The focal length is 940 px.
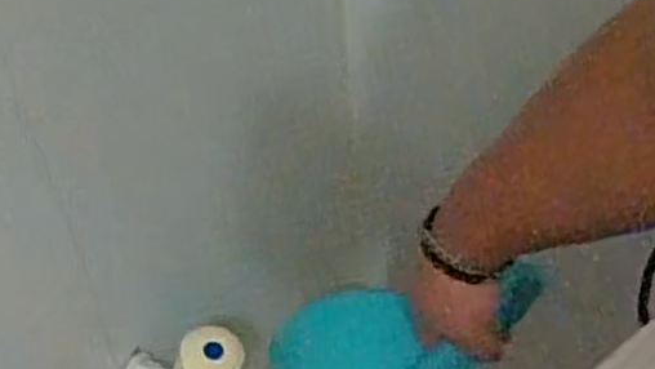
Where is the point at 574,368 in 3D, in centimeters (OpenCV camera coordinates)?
(14.9, 11.1, 56.7)

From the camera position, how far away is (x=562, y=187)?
0.48m

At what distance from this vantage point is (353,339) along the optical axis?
25.62 inches

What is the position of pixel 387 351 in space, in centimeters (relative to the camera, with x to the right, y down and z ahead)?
(4.1, 11.4, 64.5)

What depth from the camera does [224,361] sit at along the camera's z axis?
0.56 meters

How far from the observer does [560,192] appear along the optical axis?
0.48 metres

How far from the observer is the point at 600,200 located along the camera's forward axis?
47.4 cm

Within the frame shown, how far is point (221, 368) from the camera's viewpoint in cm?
56.2

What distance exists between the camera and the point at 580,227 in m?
0.48

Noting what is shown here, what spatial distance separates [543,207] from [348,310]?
21.8 centimetres

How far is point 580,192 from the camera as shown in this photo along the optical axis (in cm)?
47.7

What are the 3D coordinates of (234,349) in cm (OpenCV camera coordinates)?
(-5.6, 9.9, 56.8)

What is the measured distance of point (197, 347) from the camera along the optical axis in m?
0.57
